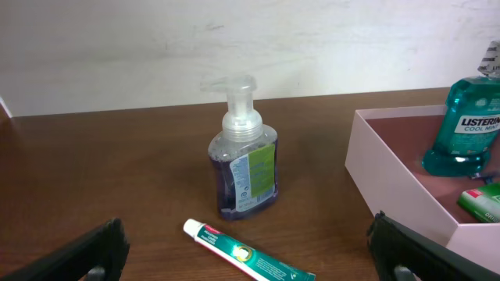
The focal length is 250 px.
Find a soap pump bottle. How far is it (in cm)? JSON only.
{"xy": [244, 145], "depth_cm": 25.5}
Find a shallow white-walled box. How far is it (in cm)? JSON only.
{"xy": [394, 132], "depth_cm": 34.8}
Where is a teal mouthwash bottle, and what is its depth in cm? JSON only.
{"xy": [457, 157], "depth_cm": 32.8}
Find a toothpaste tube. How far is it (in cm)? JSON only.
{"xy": [248, 256], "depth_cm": 24.7}
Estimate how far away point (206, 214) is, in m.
0.318
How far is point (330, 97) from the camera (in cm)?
61.0
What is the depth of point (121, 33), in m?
0.523
